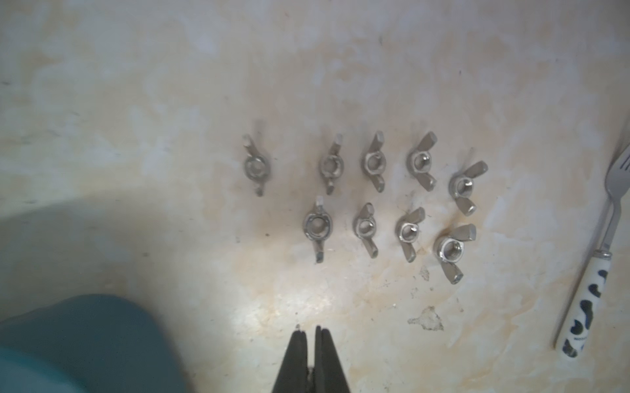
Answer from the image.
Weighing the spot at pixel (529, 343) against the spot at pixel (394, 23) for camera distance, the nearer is the spot at pixel (394, 23).
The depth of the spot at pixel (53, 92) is 0.128 meters.
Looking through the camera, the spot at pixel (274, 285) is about 0.154 meters away.
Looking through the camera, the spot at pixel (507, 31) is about 0.145 meters away.
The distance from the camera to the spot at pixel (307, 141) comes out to 0.143 meters.
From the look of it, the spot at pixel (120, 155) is 0.135 meters from the camera.
